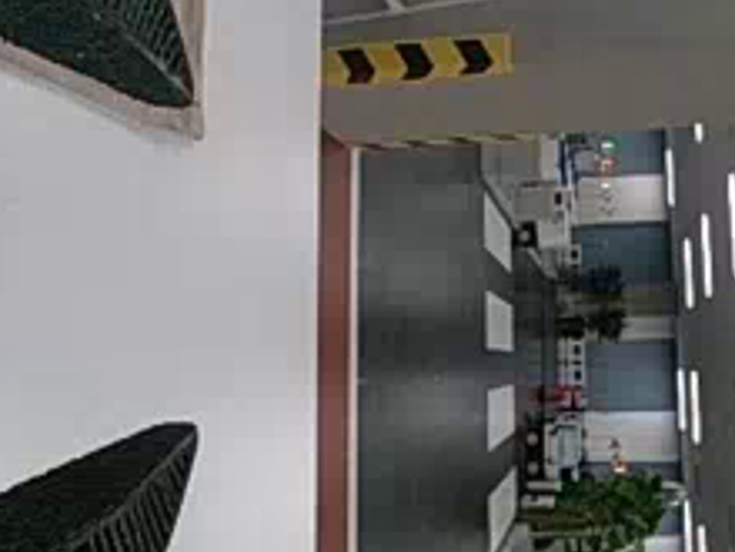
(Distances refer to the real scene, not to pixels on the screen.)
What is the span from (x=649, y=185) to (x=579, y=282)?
1509mm

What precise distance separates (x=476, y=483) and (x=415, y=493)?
6.237 feet

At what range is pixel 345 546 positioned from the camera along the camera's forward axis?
300.5cm

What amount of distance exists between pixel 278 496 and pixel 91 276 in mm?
259

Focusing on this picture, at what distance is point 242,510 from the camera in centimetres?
50.3

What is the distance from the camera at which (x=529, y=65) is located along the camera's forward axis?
222.1 centimetres

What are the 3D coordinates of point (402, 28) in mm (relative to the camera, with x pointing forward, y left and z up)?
(2294, -116, 786)

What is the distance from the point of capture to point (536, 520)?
8.179 metres

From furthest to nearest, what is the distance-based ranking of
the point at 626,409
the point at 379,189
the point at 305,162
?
the point at 626,409, the point at 379,189, the point at 305,162

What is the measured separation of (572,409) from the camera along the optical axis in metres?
8.884

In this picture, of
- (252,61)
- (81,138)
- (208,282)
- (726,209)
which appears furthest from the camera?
(726,209)

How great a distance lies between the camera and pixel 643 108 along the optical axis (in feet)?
8.296

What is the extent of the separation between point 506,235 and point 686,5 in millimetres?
5912

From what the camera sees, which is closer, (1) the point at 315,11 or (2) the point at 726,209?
(1) the point at 315,11

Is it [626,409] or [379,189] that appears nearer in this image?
[379,189]

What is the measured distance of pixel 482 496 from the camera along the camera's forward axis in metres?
6.136

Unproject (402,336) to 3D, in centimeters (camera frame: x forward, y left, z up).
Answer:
(393.3, -20.1, -32.2)

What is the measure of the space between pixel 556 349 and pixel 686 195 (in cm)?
247.3

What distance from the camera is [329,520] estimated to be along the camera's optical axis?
2.832 metres

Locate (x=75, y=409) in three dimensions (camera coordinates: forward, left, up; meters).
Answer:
(0.359, 0.133, -0.062)

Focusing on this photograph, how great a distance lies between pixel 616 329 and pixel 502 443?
7.932 ft

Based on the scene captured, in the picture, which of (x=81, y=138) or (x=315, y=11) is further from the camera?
(x=315, y=11)

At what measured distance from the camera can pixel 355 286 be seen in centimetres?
323.9
